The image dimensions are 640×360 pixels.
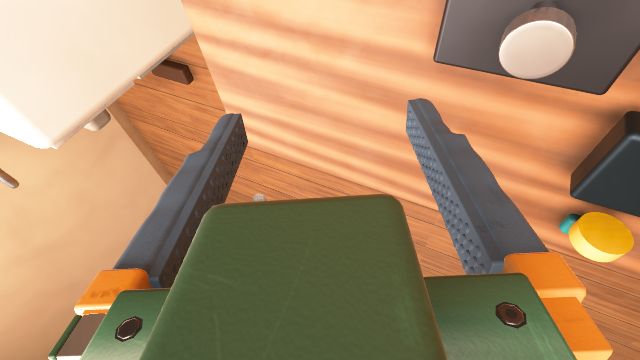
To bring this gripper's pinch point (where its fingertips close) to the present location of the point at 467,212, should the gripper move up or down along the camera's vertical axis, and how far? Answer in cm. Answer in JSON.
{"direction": "down", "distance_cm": 3.8}

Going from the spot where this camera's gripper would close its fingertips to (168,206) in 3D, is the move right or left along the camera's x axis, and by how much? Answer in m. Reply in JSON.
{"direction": "left", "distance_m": 0.051}

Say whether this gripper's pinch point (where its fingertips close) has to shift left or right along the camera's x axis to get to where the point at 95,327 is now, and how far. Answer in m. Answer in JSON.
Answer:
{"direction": "left", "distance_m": 0.050}

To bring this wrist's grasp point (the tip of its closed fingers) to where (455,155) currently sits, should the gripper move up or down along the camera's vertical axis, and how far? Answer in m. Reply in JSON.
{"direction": "down", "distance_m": 0.021}

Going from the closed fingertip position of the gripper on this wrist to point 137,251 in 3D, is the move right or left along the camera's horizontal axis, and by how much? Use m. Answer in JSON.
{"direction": "left", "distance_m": 0.052}

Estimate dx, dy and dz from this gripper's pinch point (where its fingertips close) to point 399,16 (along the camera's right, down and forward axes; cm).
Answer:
(6.4, -10.8, 11.1)

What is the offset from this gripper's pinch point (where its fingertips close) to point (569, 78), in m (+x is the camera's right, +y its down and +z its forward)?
(0.171, -0.041, 0.063)

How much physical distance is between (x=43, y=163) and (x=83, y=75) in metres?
1.924

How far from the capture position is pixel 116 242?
9.446 ft

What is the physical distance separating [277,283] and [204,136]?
2.381 m

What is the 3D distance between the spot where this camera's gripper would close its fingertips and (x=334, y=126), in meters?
0.257

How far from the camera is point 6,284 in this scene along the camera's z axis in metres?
2.179

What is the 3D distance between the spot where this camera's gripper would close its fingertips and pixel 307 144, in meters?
0.312

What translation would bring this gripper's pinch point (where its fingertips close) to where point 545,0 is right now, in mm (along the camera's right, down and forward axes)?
(136, -81, 36)

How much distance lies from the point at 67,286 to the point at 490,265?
3320 millimetres

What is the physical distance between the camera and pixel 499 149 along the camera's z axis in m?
0.334

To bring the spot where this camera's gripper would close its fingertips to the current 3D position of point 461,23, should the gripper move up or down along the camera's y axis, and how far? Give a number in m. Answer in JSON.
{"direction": "up", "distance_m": 0.081}

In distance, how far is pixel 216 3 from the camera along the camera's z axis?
35.4 centimetres

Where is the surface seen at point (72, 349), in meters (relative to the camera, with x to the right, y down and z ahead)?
(-0.050, 0.034, 0.067)

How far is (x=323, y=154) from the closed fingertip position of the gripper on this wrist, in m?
0.312
